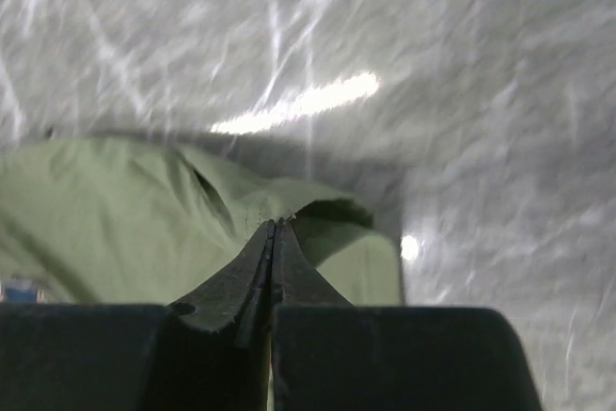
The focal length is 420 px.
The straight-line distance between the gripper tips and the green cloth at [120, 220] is 19.5 centimeters.
